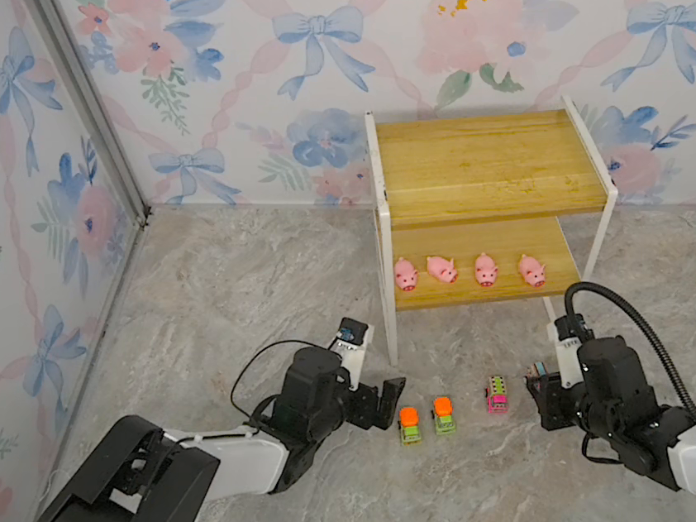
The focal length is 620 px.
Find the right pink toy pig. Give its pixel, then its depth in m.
(531, 270), 0.898 m
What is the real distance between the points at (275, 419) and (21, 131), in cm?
57.0
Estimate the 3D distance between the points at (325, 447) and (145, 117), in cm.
65.9
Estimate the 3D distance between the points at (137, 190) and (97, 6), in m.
0.373
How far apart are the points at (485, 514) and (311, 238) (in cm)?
58.9
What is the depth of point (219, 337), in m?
1.043
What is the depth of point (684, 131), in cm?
111.9
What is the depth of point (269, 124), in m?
1.116
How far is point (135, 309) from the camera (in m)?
1.083
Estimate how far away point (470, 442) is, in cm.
92.8
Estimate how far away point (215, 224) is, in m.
1.202
